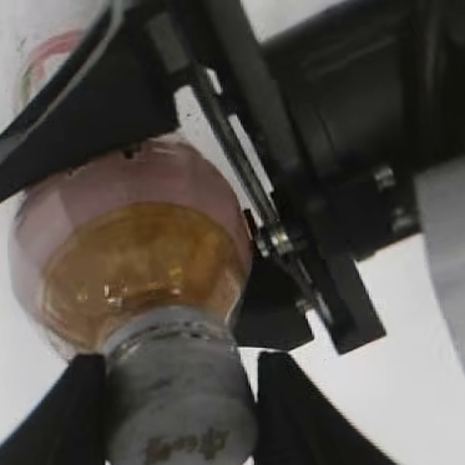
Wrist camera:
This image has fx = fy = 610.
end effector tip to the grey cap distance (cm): 1.4
